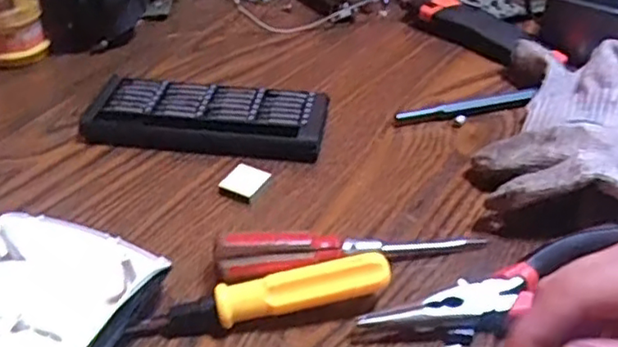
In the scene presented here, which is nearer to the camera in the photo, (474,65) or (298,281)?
(298,281)

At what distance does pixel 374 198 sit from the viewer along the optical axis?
0.382 metres

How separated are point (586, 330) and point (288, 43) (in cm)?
35.9

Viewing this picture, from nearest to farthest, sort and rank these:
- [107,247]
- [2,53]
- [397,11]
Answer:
1. [107,247]
2. [2,53]
3. [397,11]

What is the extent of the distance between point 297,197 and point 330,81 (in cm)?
13.8

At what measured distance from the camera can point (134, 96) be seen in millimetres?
439

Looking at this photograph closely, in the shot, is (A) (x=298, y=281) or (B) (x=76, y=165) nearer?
(A) (x=298, y=281)

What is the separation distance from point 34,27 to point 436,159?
1.044 ft

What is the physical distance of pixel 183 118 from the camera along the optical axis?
42.3 centimetres

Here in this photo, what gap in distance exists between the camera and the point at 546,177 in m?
0.343

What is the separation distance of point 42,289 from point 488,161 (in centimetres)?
25.3

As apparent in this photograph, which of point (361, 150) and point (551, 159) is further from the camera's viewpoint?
point (361, 150)

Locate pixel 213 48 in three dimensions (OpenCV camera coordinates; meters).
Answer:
(-0.078, -0.102, 0.525)

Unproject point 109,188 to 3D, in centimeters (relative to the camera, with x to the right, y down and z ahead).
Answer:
(-12.0, 0.9, 38.8)

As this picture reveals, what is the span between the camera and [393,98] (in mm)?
463

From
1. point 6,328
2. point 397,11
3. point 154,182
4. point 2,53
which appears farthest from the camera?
point 397,11

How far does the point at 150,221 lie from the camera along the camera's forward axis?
36.5 centimetres

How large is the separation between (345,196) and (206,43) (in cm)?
21.8

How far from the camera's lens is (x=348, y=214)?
373mm

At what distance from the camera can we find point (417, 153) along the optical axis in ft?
1.358

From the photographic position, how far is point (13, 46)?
491 mm

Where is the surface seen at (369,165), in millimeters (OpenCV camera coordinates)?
(38, -5, 403)

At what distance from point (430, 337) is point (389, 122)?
0.178m
